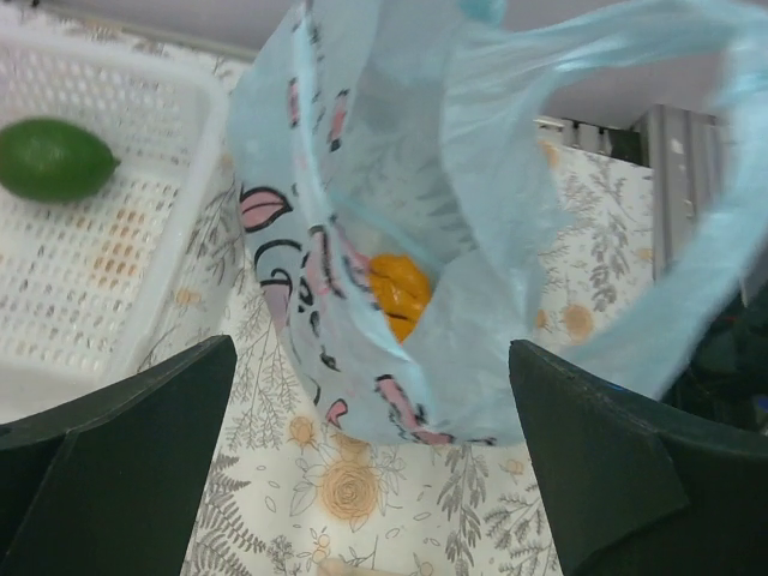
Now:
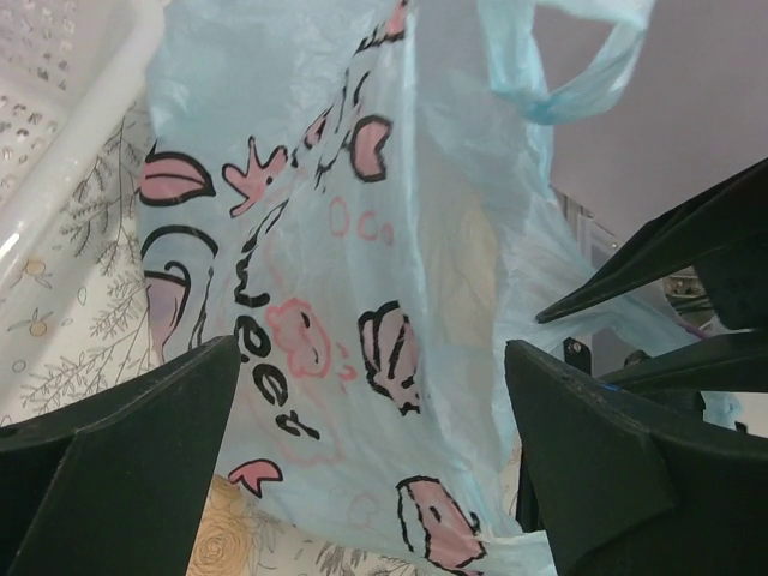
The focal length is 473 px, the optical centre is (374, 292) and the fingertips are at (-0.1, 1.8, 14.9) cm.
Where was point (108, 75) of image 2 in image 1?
[197, 153]
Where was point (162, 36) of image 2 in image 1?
[228, 110]
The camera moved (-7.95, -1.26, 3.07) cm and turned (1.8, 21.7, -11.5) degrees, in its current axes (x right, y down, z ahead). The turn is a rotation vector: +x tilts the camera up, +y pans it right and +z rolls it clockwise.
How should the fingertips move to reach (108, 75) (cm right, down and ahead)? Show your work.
Same point in image 1: (197, 153)
Lens distortion: small
Without the rotation = (197, 153) rotated by (-1.8, -21.7, 11.5) degrees = (-7, 77)
Parallax in x = -7 - 108 = -115 px
Pixels from centre = -7 - 374 = -381 px
Depth = (focal length · move right - pixels from centre · move ahead) / parallax = (473 · (-7.95) - (-381) · 3.07) / (-115) = (-3760.35 - (-1169.67)) / (-115) = -2590.68 / (-115) = 22.5 cm
Right of the camera ≈ -12.9 cm
Down from the camera ≈ -10.5 cm
From the fingertips = (right, down, depth) - fingertips = (-12.9, -10.5, 22.5) - (-0.1, 1.8, 14.9) = (-12.8, -12.3, 7.6) cm
Between the fingers? no
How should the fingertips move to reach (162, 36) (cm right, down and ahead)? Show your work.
Same point in image 1: (228, 110)
Lens distortion: small
Without the rotation = (228, 110) rotated by (-1.8, -21.7, 11.5) degrees = (49, 42)
Parallax in x = 49 - 162 = -113 px
Pixels from centre = 49 - 374 = -325 px
Depth = (focal length · move right - pixels from centre · move ahead) / parallax = (473 · (-7.95) - (-325) · 3.07) / (-113) = (-3760.35 - (-997.75)) / (-113) = -2762.6 / (-113) = 24.4 cm
Right of the camera ≈ -11.1 cm
Down from the camera ≈ -13.4 cm
From the fingertips = (right, down, depth) - fingertips = (-11.1, -13.4, 24.4) - (-0.1, 1.8, 14.9) = (-11.0, -15.2, 9.5) cm
Between the fingers? no
